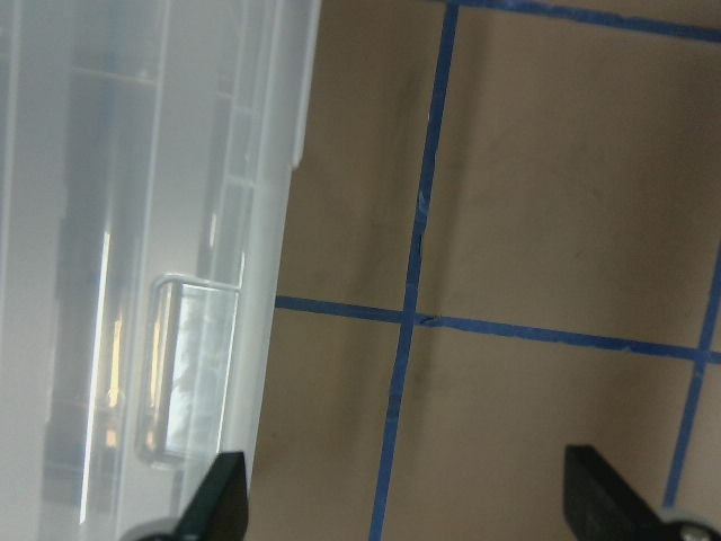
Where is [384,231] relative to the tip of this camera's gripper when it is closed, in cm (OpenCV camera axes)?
(0.5, -8.7, 24.0)

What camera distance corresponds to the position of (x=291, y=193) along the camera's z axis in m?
0.397

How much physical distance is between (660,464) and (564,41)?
13.49 inches

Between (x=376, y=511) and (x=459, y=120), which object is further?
(x=376, y=511)

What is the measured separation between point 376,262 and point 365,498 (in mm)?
195

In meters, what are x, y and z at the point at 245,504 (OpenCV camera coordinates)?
(-0.033, 0.065, 0.145)

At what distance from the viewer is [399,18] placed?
14.96 inches

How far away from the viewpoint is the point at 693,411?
0.420 m

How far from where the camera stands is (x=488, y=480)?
1.399 feet

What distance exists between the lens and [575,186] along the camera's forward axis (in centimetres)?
39.7

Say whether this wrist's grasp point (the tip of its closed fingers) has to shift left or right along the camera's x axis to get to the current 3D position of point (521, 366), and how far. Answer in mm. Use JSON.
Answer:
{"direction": "right", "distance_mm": 113}

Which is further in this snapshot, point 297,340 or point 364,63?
point 297,340

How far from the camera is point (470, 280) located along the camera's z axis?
0.405m

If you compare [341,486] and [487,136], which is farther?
[341,486]

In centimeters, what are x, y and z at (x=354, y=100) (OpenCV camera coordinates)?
(-0.6, -12.5, 38.8)

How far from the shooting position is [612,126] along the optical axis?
0.391 metres

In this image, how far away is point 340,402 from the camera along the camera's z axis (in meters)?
0.417

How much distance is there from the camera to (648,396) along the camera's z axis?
41.8cm

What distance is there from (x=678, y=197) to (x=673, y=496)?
0.244m

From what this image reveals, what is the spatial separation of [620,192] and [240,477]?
363 millimetres

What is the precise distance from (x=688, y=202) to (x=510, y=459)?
0.243 m

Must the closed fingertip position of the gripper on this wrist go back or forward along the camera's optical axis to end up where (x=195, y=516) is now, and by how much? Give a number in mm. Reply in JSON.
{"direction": "back", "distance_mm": 48}

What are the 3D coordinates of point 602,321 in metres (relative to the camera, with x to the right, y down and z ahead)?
(0.187, 0.040, 0.410)

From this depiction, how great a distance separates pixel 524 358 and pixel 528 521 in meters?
0.139

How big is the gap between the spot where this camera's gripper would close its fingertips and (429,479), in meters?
0.292
